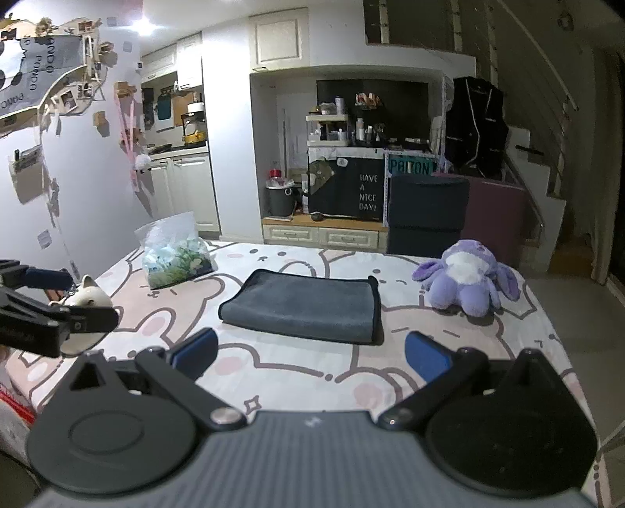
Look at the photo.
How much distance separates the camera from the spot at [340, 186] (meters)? 2.260 meters.
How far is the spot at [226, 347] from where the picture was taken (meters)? 0.489 meters.
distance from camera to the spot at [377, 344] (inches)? 19.1 inches.
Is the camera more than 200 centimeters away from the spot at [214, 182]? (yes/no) Yes.
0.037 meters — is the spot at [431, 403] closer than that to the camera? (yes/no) No.
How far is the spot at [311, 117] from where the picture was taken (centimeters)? 205.1 centimeters.
